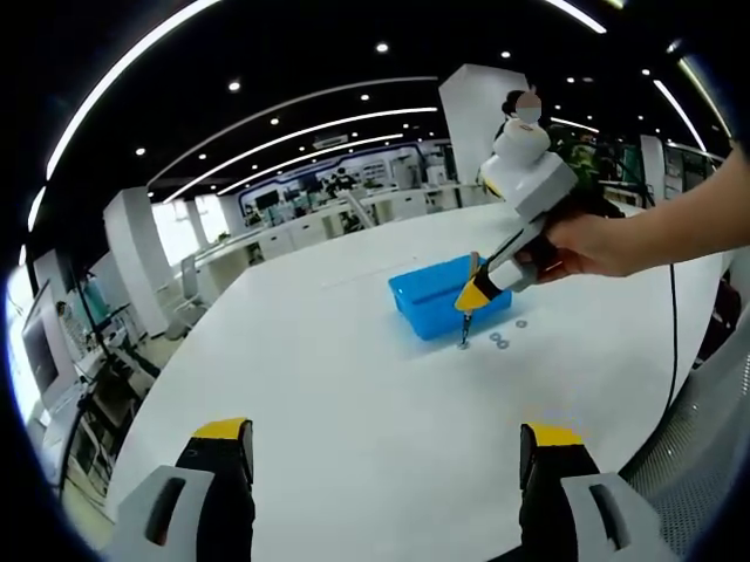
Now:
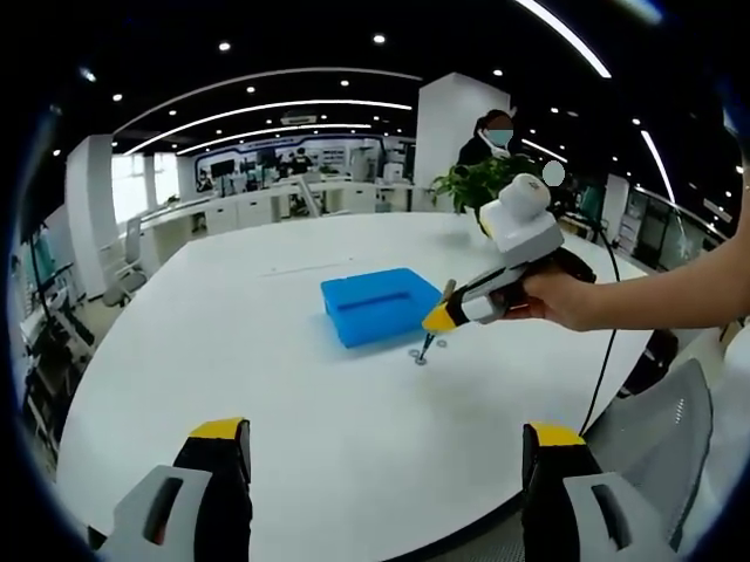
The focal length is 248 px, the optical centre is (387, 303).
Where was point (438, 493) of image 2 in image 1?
hidden
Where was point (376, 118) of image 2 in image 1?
[406, 126]
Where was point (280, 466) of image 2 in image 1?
[359, 470]
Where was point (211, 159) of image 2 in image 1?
[254, 194]
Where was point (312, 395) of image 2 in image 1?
[391, 392]
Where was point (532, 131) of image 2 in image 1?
[557, 107]
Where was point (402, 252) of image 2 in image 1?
[462, 243]
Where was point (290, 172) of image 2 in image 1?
[335, 192]
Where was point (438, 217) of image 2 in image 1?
[490, 207]
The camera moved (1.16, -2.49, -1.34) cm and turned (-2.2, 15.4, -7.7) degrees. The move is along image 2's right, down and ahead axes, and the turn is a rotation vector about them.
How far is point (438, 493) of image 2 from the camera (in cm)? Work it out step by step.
Match in image 1: hidden, so can't triangulate
Estimated depth ≈ 17.4 cm
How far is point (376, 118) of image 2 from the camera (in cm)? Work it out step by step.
Match in image 1: (406, 126)
Lens distortion: too large to triangulate
Estimated depth ≈ 415.8 cm
